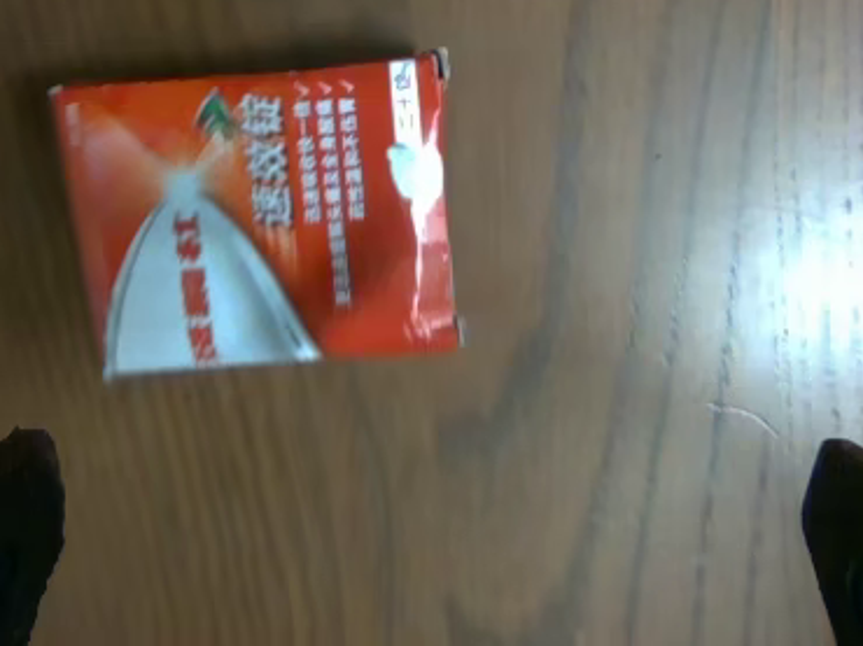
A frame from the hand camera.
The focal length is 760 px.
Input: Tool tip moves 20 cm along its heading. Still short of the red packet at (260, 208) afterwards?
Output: no
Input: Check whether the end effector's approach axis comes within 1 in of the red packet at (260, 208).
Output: no
